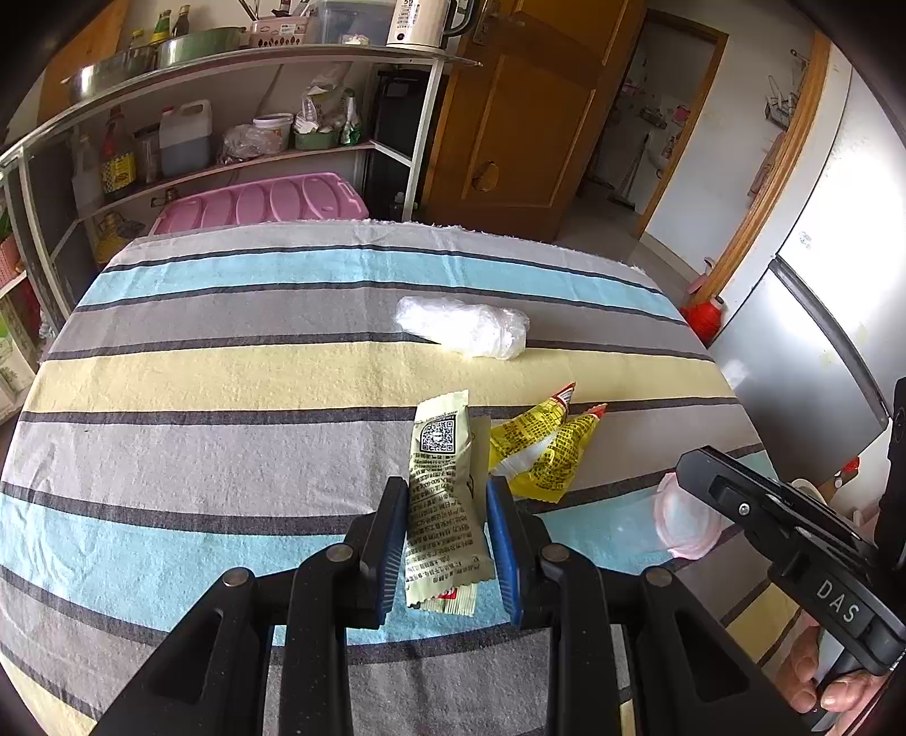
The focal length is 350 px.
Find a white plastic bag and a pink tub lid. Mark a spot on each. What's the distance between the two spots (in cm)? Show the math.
White plastic bag: at (465, 332), depth ≈ 18.8 cm
Pink tub lid: at (261, 201), depth ≈ 65.8 cm
Gap across the image ≈ 63.7 cm
Depth gap = 65.8 − 18.8 = 47.0 cm
Distance = √(gap across the image² + depth gap²) = √(63.7² + 47.0²) = 79.2 cm
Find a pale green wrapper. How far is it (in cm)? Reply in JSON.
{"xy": [439, 436], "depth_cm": 12.9}
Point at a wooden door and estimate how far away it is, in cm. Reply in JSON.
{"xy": [521, 114], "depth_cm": 87.8}
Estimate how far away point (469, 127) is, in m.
0.85
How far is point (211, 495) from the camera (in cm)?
11.7
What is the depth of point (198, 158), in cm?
60.2
